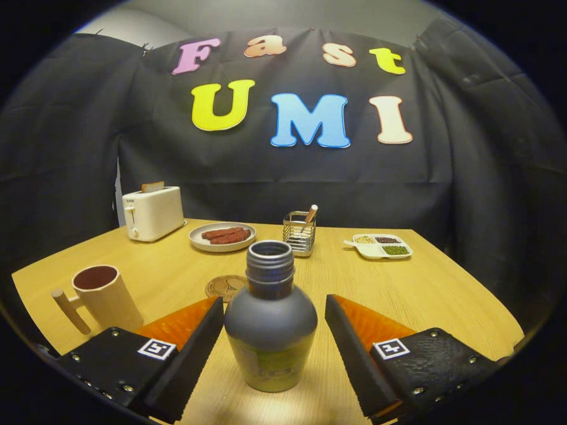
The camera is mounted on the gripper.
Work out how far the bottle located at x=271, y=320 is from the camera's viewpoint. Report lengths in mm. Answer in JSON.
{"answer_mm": 102}
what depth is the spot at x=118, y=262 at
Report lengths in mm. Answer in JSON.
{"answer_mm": 389}
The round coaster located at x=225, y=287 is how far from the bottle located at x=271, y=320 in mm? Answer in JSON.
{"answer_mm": 265}
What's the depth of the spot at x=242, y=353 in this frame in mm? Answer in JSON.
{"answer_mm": 106}
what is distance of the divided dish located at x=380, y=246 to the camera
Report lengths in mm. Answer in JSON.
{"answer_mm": 468}
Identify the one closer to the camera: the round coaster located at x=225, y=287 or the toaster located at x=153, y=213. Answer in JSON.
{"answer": "round coaster"}
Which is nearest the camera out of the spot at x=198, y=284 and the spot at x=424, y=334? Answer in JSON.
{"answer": "spot at x=424, y=334"}
